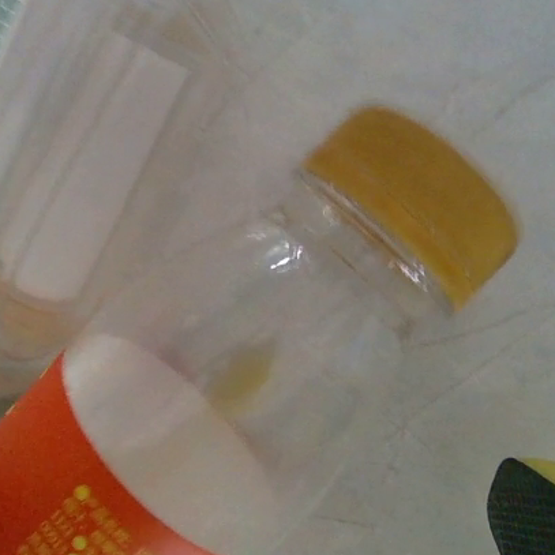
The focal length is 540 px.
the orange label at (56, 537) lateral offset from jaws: 1.1 inches left
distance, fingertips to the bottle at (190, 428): 0.5 inches
